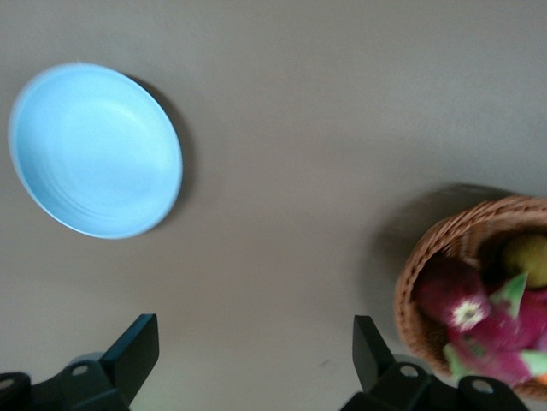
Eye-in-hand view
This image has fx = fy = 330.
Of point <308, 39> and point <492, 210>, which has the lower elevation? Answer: point <308, 39>
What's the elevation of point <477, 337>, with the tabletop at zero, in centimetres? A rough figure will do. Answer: approx. 9 centimeters
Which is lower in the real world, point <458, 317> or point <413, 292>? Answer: point <413, 292>
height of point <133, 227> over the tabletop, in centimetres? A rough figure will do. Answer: approx. 2 centimeters
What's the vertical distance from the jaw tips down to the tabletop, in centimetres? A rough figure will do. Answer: approx. 26 centimeters
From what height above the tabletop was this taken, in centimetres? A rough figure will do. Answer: approx. 40 centimeters
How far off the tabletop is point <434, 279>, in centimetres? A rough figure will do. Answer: approx. 7 centimeters
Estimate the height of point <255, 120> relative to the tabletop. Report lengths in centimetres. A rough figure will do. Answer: approx. 0 centimeters
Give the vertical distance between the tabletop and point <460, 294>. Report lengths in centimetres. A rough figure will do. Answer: approx. 10 centimeters
